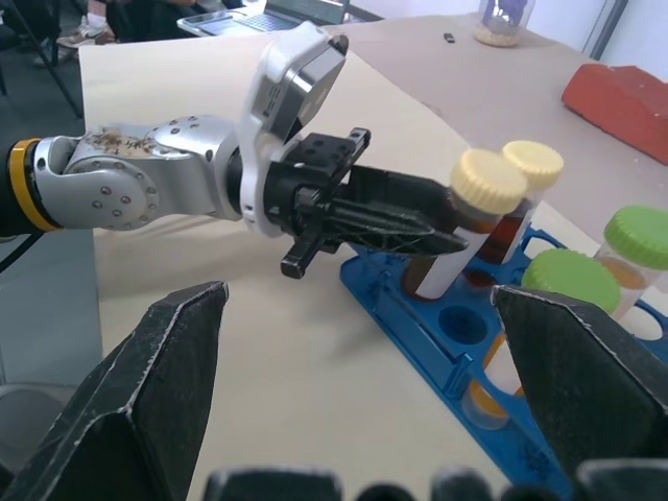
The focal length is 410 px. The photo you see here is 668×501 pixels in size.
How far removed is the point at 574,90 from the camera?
0.528m

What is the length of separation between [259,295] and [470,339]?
0.144 meters

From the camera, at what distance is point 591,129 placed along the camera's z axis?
51.0 cm

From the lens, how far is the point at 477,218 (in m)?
0.205

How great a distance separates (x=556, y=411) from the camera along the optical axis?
78mm

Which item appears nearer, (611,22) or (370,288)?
(370,288)

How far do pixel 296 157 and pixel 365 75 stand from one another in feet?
1.311

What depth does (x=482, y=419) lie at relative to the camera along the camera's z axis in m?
0.232

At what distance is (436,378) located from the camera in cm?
25.0

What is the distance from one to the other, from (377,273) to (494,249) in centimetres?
7.9

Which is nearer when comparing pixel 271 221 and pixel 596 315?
pixel 596 315

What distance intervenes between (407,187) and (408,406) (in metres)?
0.130

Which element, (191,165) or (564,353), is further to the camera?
(191,165)

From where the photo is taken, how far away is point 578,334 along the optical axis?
0.234 feet

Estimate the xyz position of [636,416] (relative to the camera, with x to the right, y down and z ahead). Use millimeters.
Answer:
(46, 25, 60)

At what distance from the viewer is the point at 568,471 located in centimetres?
7.5

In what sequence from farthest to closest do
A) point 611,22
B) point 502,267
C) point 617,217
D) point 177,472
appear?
point 611,22, point 502,267, point 617,217, point 177,472

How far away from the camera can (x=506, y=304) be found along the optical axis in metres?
0.095

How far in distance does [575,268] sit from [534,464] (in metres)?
0.117

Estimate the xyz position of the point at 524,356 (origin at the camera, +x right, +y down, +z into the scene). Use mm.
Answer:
(43, 23, 88)

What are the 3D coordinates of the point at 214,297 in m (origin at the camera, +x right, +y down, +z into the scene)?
(-0.025, 0.010, 0.089)

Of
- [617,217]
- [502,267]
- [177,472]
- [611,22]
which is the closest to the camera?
[177,472]

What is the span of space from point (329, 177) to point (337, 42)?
0.234ft
